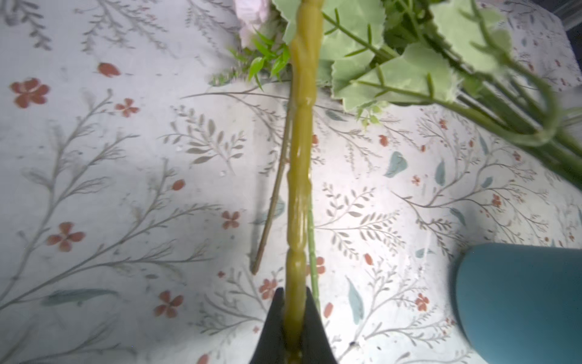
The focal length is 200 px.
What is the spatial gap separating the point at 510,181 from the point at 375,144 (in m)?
0.209

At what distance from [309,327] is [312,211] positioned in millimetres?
92

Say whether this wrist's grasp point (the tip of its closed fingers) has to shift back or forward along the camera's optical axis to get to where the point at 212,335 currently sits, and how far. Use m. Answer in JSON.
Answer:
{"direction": "forward", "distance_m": 0.025}

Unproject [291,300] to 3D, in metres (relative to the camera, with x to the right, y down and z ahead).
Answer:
(0.000, 0.038, 0.070)

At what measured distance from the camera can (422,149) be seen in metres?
0.214

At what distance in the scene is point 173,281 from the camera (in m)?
0.119

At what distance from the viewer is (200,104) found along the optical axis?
0.146m

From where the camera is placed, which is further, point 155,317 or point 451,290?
point 451,290

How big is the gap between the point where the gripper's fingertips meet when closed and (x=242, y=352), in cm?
6.1

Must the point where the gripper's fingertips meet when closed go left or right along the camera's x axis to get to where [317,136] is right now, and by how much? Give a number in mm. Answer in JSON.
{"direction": "right", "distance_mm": 23}

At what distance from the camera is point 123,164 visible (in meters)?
0.122

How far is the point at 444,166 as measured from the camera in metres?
0.220

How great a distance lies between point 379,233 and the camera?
0.571 feet

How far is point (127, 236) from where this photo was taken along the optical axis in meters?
0.116

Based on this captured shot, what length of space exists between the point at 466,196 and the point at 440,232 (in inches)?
2.43

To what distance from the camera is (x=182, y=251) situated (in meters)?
0.123

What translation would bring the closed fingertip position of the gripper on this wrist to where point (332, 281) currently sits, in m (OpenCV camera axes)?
(0.031, 0.018, 0.057)

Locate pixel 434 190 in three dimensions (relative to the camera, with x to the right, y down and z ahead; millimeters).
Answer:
(146, 8, 208)

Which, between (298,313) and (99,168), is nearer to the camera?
(298,313)

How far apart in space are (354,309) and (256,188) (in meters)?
0.111

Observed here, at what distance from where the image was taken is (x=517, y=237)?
0.238 meters

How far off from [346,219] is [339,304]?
59mm

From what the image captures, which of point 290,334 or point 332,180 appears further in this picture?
point 332,180

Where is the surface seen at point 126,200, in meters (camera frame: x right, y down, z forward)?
(-0.096, 0.010, 0.119)

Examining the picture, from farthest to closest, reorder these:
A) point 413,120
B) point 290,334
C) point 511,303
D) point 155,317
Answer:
point 413,120
point 511,303
point 155,317
point 290,334

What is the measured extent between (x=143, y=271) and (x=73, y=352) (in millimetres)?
41

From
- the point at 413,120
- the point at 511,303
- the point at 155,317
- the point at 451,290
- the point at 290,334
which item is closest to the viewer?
the point at 290,334
